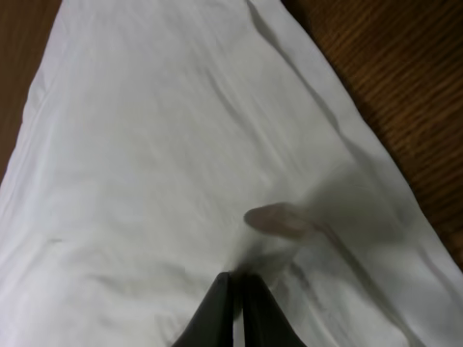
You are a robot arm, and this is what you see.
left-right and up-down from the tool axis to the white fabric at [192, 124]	Left by 2.4 centimetres / up by 3.1 centimetres.
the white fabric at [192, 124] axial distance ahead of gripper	6.9 centimetres.
